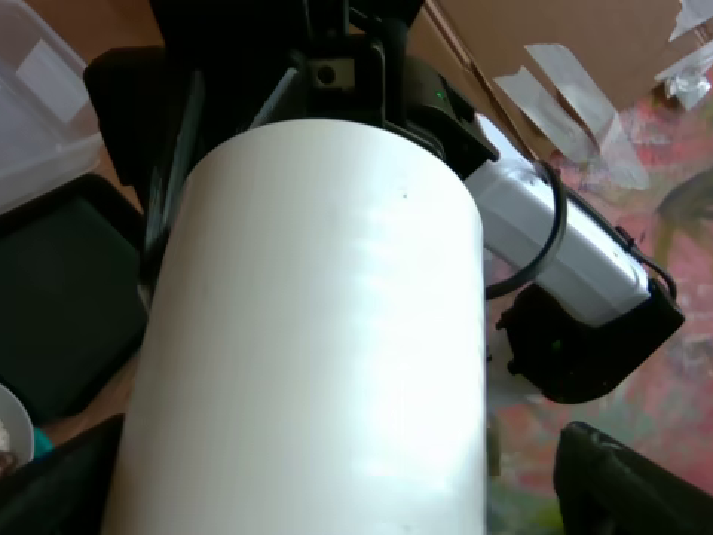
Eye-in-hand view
Measure the straight-line distance from the spot at pixel (213, 508) to the spot at pixel (698, 410). In cm, please. A rough figure will do. Digits only. Answer: 121
Measure the straight-line distance from the spot at pixel (593, 104) to the spot at pixel (588, 176). In cm, please. A rough figure will do. Digits only. Answer: 12
Measure the straight-line distance from the spot at pixel (585, 70) to the spot at pixel (170, 128). In cm, please. A rough figure will do. Digits only. Answer: 79
What's the distance from my viewpoint to the spot at pixel (170, 128) (cm)? A rough figure will do. Digits only. Answer: 13
Depth to the spot at pixel (698, 410), please. In cm, please. A rough figure will do. Digits only. Answer: 100
Can you tell how far the spot at pixel (213, 508) is from the camera (cm)? A rough figure will do. Digits only. Answer: 6
Compare the depth of the spot at pixel (539, 281) and the spot at pixel (585, 70). Which is farther? Answer: spot at pixel (585, 70)
